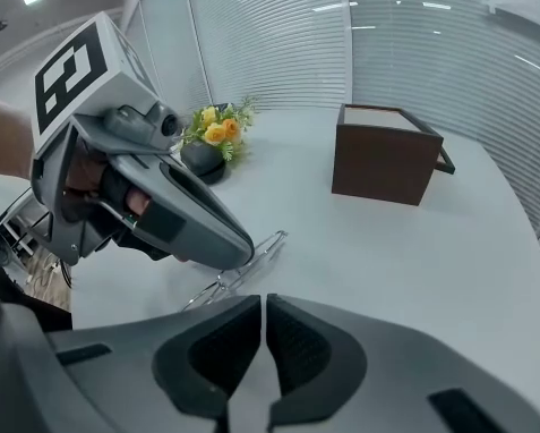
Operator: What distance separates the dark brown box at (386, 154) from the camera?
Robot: Depth: 6.9 inches.
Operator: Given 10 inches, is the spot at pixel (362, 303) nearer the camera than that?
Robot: yes
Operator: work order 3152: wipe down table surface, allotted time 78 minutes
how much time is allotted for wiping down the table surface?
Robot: the allotted time is 78 minutes.
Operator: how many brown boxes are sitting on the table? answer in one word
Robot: one
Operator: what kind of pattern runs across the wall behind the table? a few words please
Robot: thin horizontal stripes
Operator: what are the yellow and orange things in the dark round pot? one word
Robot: flowers
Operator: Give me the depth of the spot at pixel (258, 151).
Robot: 15.8 inches.
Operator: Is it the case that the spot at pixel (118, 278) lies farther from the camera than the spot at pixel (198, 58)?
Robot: no
